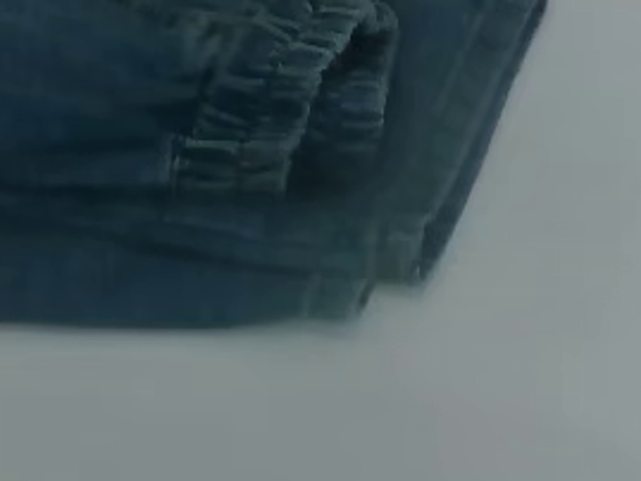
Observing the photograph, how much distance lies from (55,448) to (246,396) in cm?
6.8

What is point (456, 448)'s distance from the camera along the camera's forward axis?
1.620 feet

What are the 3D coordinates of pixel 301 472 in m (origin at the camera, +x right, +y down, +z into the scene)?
(-0.006, 0.078, 0.483)

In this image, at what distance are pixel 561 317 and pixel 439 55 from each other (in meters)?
0.14

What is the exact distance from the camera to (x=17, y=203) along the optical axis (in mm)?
524

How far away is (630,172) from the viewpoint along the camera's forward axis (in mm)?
582

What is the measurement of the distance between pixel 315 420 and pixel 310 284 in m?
0.05

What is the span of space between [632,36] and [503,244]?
0.13 m

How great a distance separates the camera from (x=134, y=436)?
488 millimetres

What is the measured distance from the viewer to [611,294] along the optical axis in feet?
1.78

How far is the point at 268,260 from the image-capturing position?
20.73 inches

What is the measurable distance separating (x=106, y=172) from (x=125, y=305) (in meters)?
0.05

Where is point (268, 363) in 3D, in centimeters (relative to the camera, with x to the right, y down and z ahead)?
(-1.8, 4.3, 51.0)

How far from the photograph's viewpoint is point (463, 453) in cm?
49.3

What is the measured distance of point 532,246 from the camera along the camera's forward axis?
1.818ft

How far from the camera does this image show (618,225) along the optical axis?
564mm

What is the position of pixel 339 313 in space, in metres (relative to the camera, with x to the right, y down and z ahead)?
(0.007, 0.026, 0.521)
